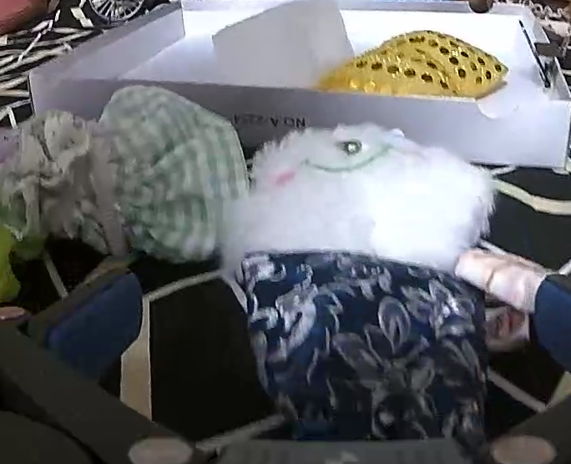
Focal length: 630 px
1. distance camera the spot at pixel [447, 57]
33.9 centimeters
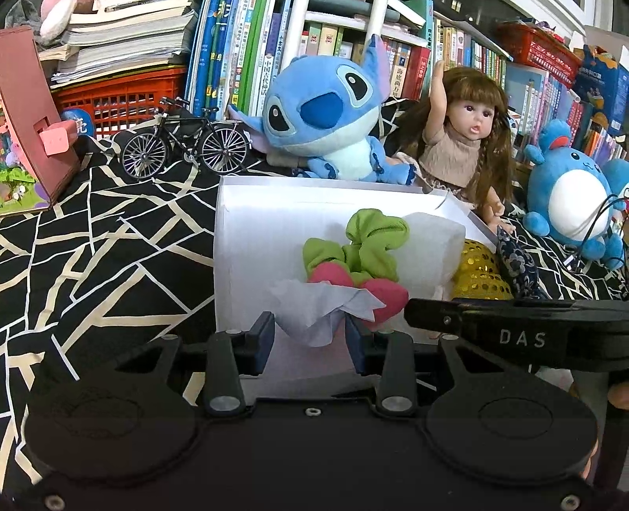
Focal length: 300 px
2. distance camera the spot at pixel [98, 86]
27.8 centimeters
